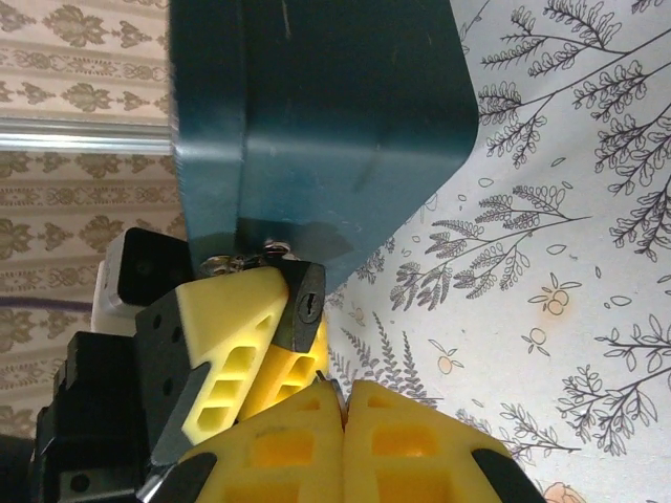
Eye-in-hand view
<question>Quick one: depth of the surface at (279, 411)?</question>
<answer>7.7 cm</answer>
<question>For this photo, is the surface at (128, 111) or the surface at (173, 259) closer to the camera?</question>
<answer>The surface at (173, 259)</answer>
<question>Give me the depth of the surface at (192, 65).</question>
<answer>8.6 cm</answer>
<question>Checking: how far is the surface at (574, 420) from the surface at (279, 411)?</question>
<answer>10.3 cm</answer>
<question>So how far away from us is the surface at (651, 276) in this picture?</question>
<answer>10.6 cm</answer>
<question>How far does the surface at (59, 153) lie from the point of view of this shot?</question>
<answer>70.5 cm</answer>
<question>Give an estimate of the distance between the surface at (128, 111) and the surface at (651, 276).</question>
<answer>79.8 cm</answer>
